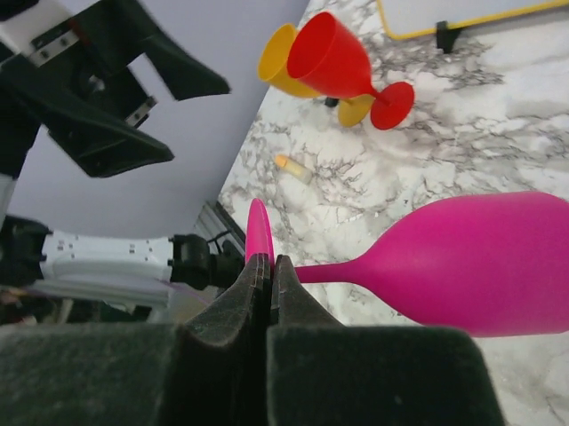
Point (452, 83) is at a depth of 437 mm.
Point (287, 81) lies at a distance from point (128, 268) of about 395 mm.
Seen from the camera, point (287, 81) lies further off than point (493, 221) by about 304 mm.
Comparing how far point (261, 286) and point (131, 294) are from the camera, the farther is point (131, 294).
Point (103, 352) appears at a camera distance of 31 mm.
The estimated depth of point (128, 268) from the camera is 579 mm.
